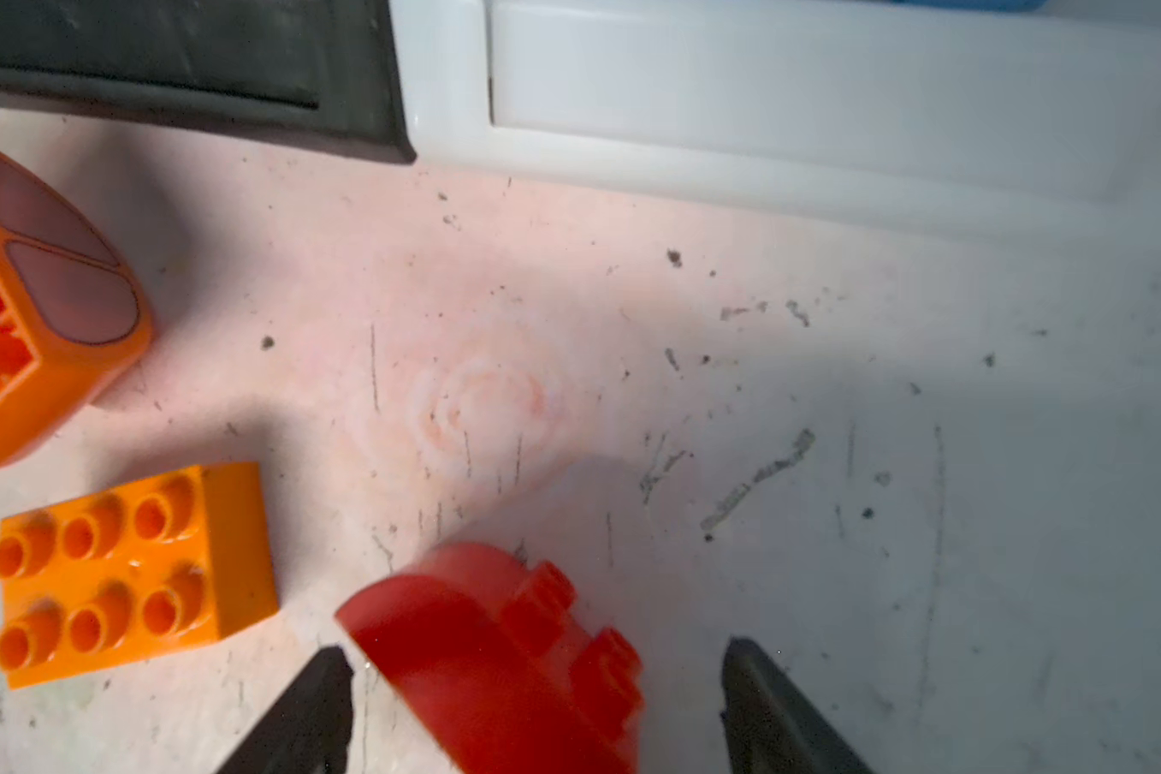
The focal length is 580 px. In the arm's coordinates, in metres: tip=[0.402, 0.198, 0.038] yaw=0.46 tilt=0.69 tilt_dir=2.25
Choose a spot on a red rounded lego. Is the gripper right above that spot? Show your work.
Red rounded lego: pixel (494, 660)
Where the gripper would land: (524, 668)
Error right in the image ≈ -0.003 m
Error up in the image ≈ 0.003 m
Image right, in the arm's axes = (cos(yaw), sin(yaw)) = (cos(0.46), sin(0.46)) = (0.896, 0.444)
Image up, in the arm's axes = (-sin(yaw), cos(yaw)) = (-0.444, 0.896)
Move = error right · image right + error up · image up = -0.003 · (0.896, 0.444) + 0.003 · (-0.444, 0.896) = (-0.004, 0.001) m
Goal = tip + move = (0.402, 0.198) + (-0.004, 0.001) = (0.398, 0.199) m
Length of the move = √((-0.004)² + 0.001²) = 0.004 m
Lined up (within 0.02 m)? 0.004 < 0.02, so yes
